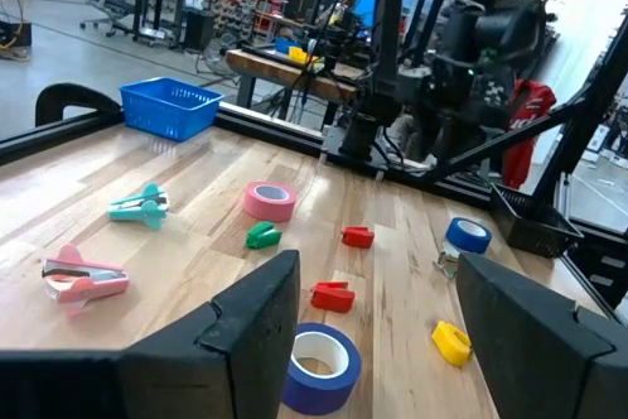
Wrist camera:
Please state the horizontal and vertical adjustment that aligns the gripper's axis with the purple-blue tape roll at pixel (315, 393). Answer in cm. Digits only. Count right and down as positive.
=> -3.1, 15.5
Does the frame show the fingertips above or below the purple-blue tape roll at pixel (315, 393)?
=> above
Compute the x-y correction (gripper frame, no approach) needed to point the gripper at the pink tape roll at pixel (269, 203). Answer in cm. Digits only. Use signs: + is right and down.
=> -10.5, 11.0
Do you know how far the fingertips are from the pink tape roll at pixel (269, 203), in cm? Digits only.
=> 40.0
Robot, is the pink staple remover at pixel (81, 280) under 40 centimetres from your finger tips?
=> yes
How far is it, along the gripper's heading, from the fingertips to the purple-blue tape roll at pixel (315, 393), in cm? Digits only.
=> 11.8
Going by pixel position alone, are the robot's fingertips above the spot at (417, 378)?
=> yes
